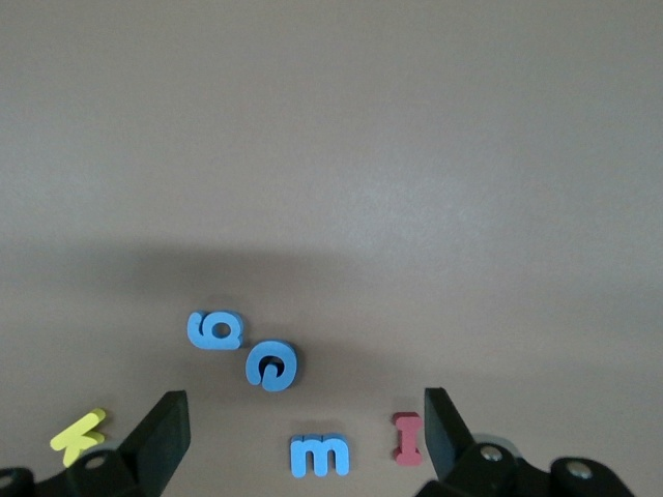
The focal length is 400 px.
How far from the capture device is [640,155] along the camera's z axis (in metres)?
0.26

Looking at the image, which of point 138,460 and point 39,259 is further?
point 39,259

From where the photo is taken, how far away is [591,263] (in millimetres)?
259

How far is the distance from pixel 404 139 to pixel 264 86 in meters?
0.09

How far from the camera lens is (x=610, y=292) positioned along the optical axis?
10.23 inches

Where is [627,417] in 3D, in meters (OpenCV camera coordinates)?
(0.193, 0.111, 0.262)

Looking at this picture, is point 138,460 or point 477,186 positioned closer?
point 138,460

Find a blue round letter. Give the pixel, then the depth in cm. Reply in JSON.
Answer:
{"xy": [272, 366], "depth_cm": 24.9}

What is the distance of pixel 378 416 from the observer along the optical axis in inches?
10.20

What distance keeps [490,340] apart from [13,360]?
11.97 inches

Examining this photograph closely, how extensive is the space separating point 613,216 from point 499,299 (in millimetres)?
92

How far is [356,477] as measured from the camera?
26.0 cm

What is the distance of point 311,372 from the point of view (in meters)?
0.26

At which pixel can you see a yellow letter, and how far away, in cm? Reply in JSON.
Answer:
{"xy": [78, 436], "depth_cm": 24.5}

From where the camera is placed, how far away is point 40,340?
25.1cm

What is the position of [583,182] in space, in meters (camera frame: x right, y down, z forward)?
(0.162, -0.044, 0.257)

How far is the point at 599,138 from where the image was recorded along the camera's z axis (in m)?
0.26

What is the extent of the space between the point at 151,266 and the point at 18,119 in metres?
0.12
